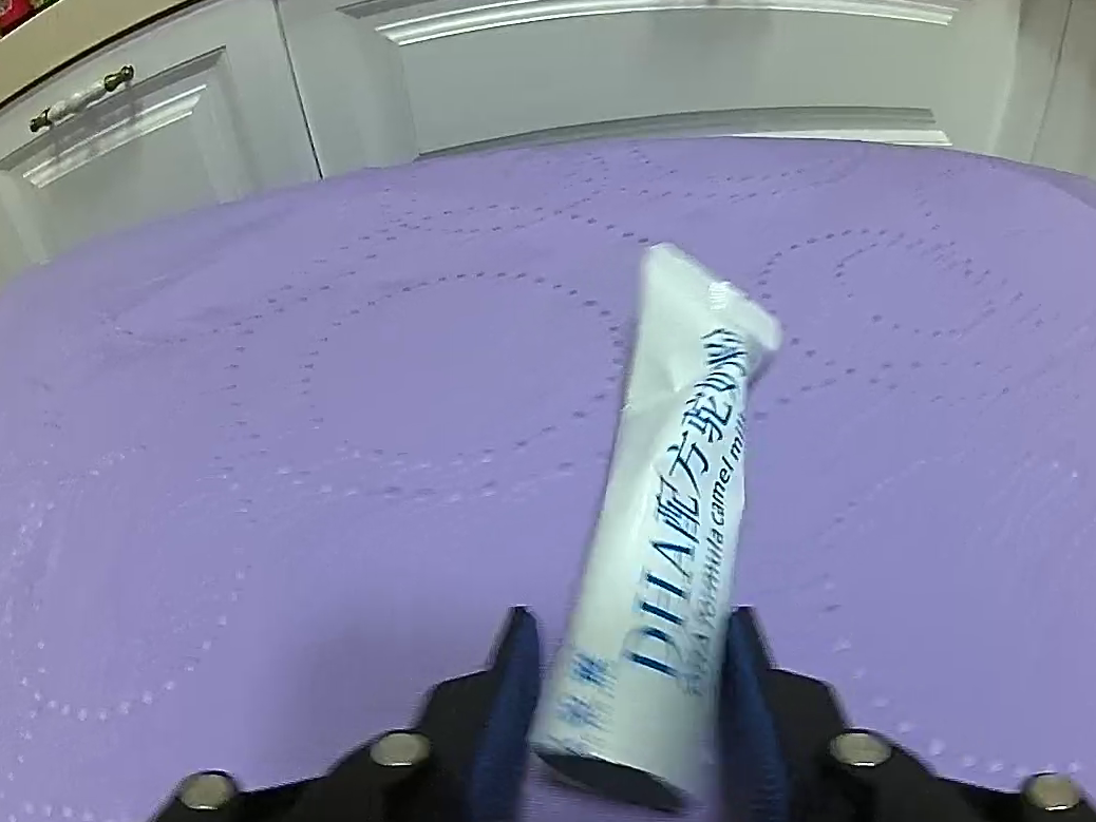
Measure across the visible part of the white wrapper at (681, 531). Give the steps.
True span: about 2.9 cm
Edges: (600, 512), (736, 544)
Span in the image = sqrt((736 - 600)^2 + (544 - 512)^2) = 140 px
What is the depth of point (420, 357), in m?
0.19
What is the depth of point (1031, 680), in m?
0.12
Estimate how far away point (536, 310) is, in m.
0.21
